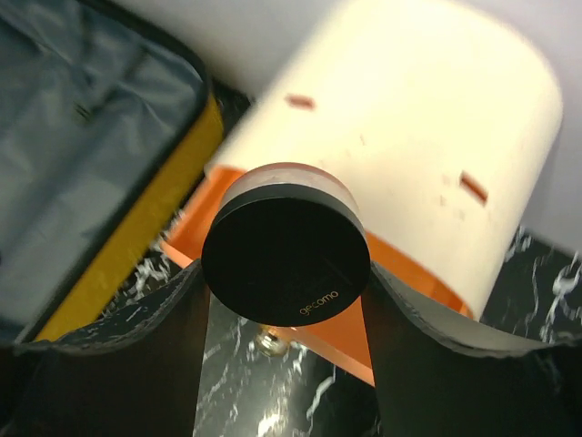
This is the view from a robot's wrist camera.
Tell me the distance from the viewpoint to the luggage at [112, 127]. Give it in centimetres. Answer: 46.7 cm.
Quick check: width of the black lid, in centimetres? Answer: 5.6 cm.
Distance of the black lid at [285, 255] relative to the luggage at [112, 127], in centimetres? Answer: 44.2 cm.
